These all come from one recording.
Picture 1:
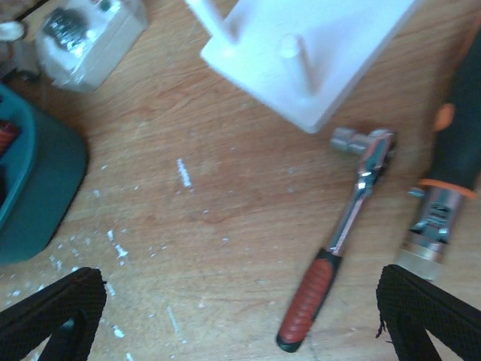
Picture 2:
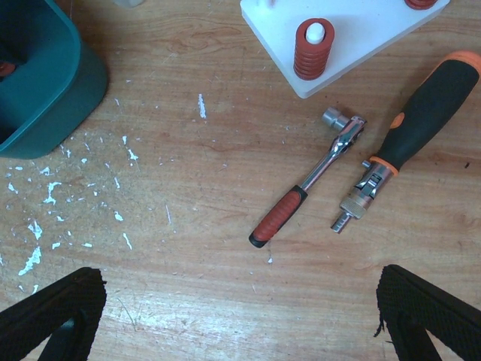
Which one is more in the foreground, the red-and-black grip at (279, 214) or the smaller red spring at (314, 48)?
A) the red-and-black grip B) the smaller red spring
B
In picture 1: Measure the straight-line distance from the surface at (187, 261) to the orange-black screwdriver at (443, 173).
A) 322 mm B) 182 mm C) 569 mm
B
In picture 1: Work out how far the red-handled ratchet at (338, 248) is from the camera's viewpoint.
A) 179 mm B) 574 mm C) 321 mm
A
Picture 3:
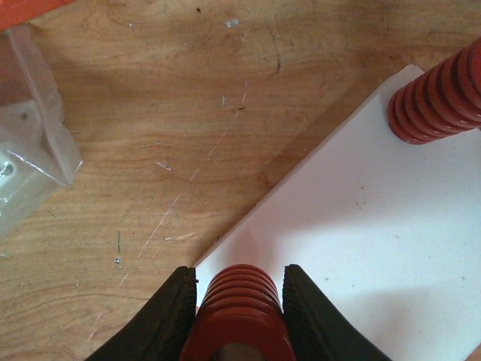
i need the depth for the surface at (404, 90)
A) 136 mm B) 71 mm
A
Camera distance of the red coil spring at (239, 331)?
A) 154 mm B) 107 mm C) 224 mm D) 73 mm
D
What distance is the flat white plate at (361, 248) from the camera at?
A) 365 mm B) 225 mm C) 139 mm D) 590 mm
C
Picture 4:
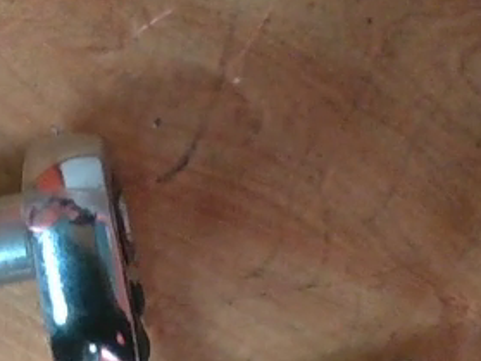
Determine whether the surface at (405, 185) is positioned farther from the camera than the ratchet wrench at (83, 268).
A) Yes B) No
A
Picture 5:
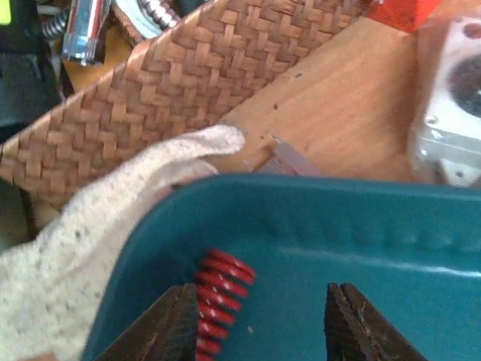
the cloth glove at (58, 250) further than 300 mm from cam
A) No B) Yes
A
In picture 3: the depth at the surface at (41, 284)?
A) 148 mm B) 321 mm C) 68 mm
A
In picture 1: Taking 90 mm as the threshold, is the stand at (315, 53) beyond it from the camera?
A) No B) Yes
B
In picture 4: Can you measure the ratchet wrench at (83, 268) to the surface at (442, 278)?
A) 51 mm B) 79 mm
B
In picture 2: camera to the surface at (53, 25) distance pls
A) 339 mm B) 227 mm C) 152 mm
A
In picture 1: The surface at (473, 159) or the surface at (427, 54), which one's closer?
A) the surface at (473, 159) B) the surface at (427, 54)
A
